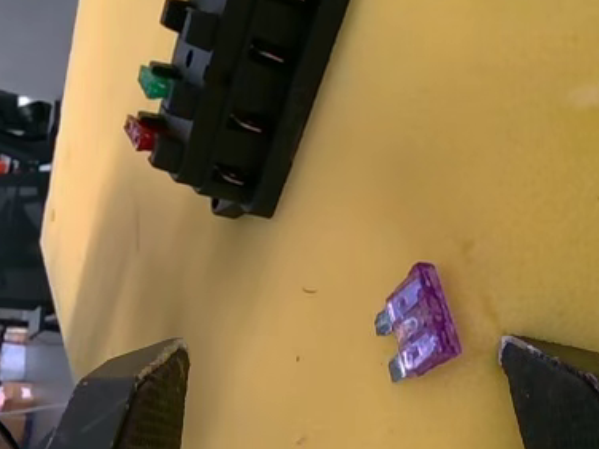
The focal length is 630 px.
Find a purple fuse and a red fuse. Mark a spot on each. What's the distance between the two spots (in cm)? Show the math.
Purple fuse: pixel (418, 320), depth ≈ 11.5 cm
Red fuse: pixel (137, 132), depth ≈ 17.1 cm
Gap in the image plane ≈ 8.2 cm
Depth gap = 17.1 - 11.5 = 5.6 cm
Total distance = √(gap in the image plane² + depth gap²) = √(8.2² + 5.6²) = 9.9 cm
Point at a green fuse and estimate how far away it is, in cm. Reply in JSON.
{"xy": [158, 83], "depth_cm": 16.4}
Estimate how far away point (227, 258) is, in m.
0.197
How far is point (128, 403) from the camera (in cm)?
7.3
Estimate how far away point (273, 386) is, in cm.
16.2
